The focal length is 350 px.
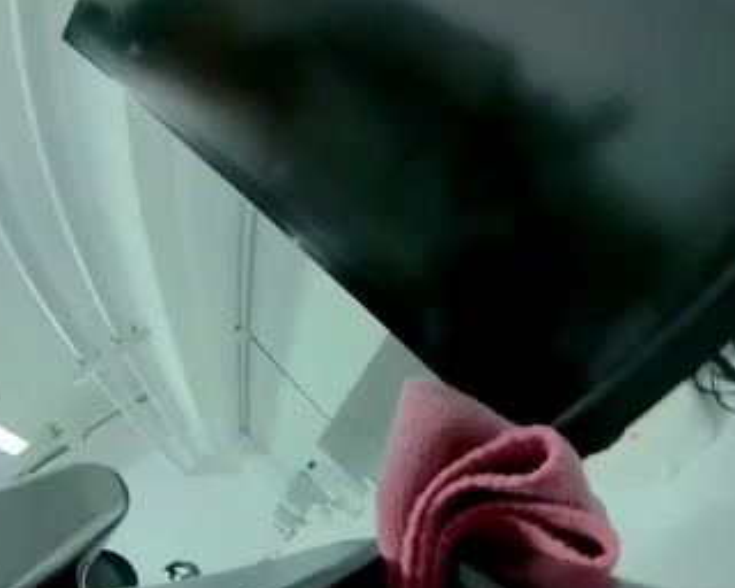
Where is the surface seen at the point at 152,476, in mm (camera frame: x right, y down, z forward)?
(-2478, 1899, 3289)

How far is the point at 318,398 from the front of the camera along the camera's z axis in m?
1.651

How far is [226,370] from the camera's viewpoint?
2.194 m

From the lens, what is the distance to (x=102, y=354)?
4.715 ft

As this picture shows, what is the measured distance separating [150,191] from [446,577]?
1385 mm

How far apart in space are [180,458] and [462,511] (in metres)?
3.994

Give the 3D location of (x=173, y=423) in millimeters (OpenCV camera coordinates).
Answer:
(-1598, 973, 2543)

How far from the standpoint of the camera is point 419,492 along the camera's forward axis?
0.086 metres

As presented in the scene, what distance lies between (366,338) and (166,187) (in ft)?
2.865

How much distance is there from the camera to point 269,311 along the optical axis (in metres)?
1.558

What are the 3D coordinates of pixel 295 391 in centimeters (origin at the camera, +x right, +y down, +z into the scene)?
(-39.8, 51.2, 182.2)

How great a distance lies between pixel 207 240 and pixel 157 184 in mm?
261

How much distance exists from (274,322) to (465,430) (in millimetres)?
1560

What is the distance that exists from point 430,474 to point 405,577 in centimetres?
3.0

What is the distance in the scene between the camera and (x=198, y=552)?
2.800 metres

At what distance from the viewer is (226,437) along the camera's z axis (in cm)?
331.2

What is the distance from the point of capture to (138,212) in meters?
1.177

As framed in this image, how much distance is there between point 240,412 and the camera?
2.930 meters
